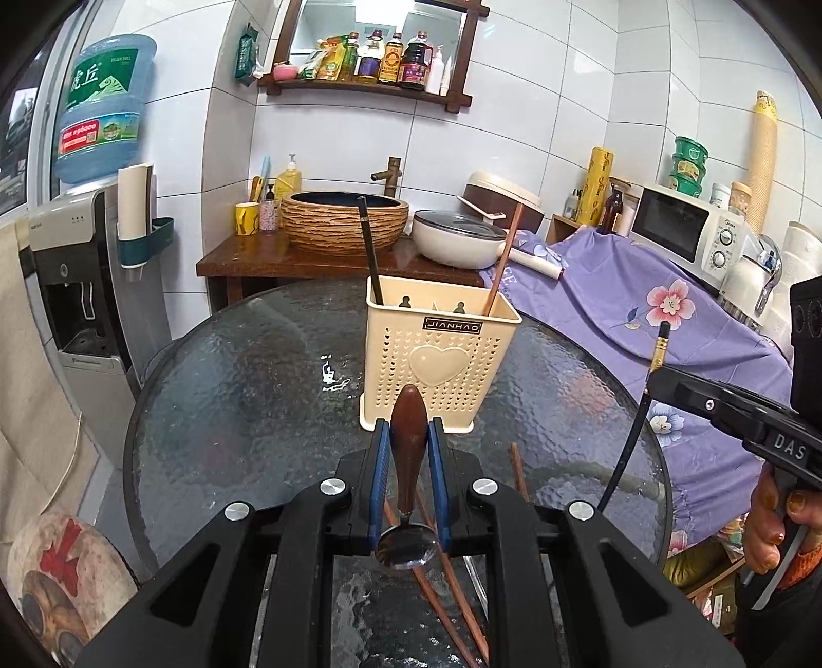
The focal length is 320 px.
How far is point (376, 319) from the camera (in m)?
0.266
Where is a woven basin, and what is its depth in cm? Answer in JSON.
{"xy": [321, 221], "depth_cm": 73.1}
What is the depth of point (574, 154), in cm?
109.0
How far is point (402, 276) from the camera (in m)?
0.807
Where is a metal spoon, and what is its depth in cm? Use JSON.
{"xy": [406, 546], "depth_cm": 11.1}
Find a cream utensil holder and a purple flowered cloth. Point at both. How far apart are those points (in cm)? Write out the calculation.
Cream utensil holder: pixel (443, 351), depth: about 29.0 cm
Purple flowered cloth: pixel (612, 298), depth: about 83.3 cm
Offset across the image: about 61.7 cm
Depth offset = 83.3 - 29.0 = 54.3 cm
Distance = sqrt(offset across the image^2 + depth offset^2) = sqrt(61.7^2 + 54.3^2) = 82.2 cm
